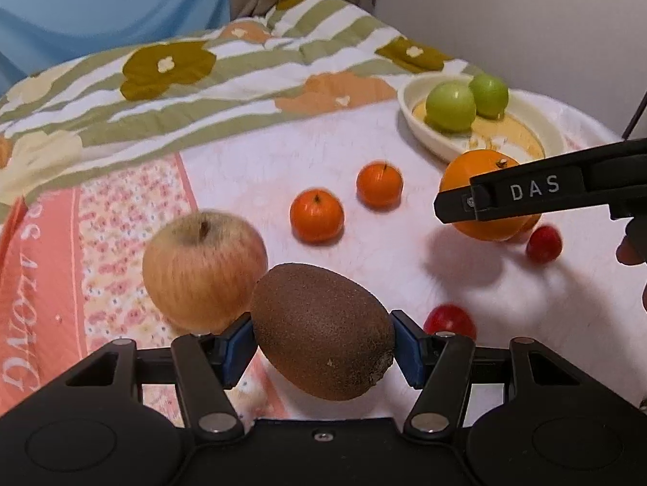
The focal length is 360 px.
Question: Picture-wise, does getting the red tomato seen at (446, 317) to the plate seen at (524, 134) require moving it down or up?
[1] down
[2] up
Answer: [2] up

Question: hey, quick one: if someone slid the green apple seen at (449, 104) over to the red tomato seen at (446, 317), would it be getting closer to the camera or farther from it?
[1] closer
[2] farther
Answer: [1] closer

Question: In camera-relative terms, what left/right, up/down and forward/back movement carries the kiwi seen at (320, 328) to the position of the green apple seen at (449, 104)?
[1] left: 13 centimeters; down: 17 centimeters; forward: 21 centimeters
[2] left: 13 centimeters; up: 17 centimeters; forward: 21 centimeters
[3] right: 13 centimeters; down: 17 centimeters; forward: 21 centimeters
[4] right: 13 centimeters; up: 17 centimeters; forward: 21 centimeters
Answer: [4] right: 13 centimeters; up: 17 centimeters; forward: 21 centimeters

Question: Find the plate seen at (524, 134) in the image. Is the kiwi to the right or left of it?
[1] left
[2] right
Answer: [1] left

Question: Moving the red tomato seen at (446, 317) horizontally to reach the kiwi: right or left?
[1] left
[2] right
Answer: [1] left

